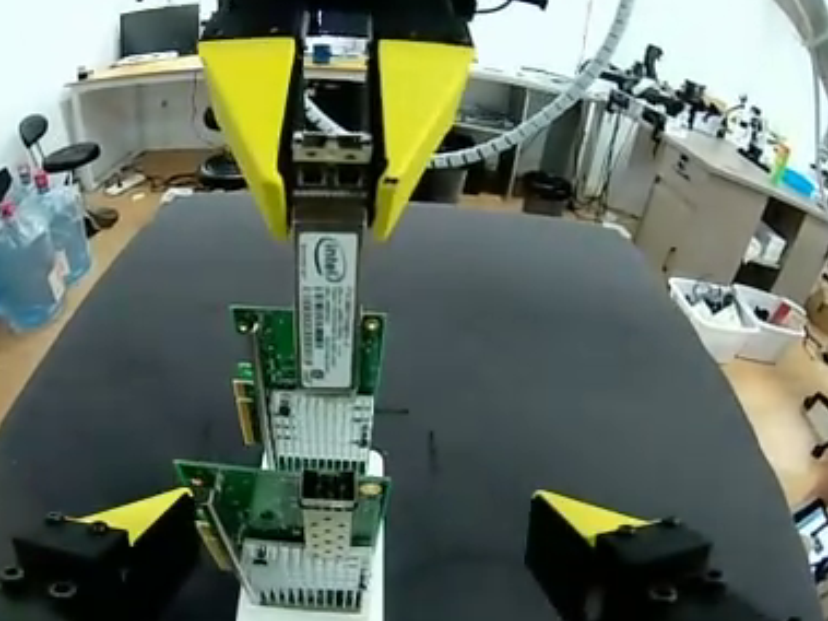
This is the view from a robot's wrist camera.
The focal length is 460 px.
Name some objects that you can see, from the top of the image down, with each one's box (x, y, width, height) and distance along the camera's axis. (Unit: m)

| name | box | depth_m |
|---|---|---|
| black monitor | [118, 4, 81, 53] | 2.314 |
| black trash can | [413, 131, 63, 72] | 2.288 |
| black trash can | [522, 171, 50, 45] | 2.237 |
| white plastic bin | [669, 278, 85, 85] | 1.444 |

